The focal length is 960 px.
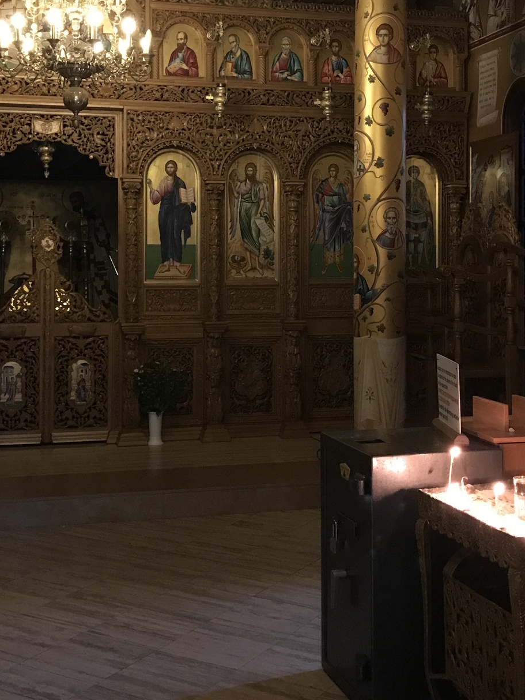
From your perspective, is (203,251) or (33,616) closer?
(33,616)

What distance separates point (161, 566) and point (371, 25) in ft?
15.4

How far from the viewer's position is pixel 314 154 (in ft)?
32.1

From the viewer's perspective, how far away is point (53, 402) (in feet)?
30.5

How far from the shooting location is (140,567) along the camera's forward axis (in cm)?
607

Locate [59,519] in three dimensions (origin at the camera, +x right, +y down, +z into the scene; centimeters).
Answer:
(-148, 122, 708)

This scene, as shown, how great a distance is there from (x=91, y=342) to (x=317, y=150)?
3.01m

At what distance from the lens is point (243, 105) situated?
945 centimetres

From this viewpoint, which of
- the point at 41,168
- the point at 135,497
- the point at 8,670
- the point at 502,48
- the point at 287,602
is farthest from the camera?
the point at 41,168

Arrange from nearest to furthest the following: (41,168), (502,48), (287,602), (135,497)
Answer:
(287,602), (135,497), (502,48), (41,168)

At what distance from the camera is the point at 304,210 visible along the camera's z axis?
981cm

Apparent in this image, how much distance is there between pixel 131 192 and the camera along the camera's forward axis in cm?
929

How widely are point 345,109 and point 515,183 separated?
1885 millimetres

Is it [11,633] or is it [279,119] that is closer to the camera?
[11,633]

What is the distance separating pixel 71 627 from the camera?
5.09 metres

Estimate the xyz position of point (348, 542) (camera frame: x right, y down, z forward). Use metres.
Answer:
(0.37, 0.81, 4.19)

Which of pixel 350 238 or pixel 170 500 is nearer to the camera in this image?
pixel 170 500

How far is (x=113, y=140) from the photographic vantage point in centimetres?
922

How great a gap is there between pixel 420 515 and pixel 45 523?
154 inches

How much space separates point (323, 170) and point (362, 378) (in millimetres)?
2646

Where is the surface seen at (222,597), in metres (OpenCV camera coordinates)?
(-0.22, 1.38, 5.52)

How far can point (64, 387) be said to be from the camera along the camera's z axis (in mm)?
9356

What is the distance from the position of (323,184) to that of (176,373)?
2478 mm
